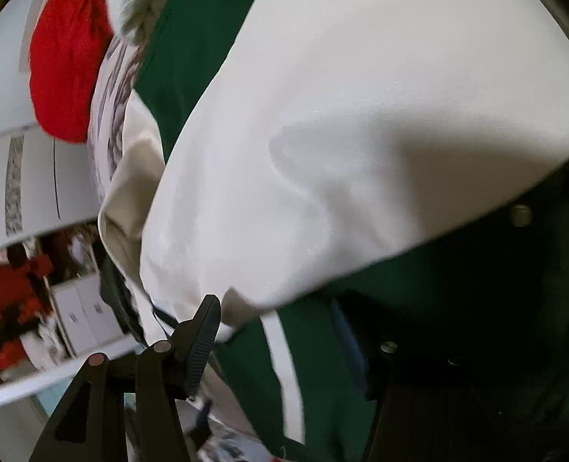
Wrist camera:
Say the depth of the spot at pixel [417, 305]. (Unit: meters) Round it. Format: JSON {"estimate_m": 0.08}
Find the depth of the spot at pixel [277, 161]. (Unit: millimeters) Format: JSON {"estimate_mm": 91}
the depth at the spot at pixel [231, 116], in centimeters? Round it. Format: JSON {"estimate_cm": 10}
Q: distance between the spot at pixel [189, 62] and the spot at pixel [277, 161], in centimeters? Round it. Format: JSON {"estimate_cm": 11}
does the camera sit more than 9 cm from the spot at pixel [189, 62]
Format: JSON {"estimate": true}
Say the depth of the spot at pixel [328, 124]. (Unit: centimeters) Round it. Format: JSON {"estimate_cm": 7}
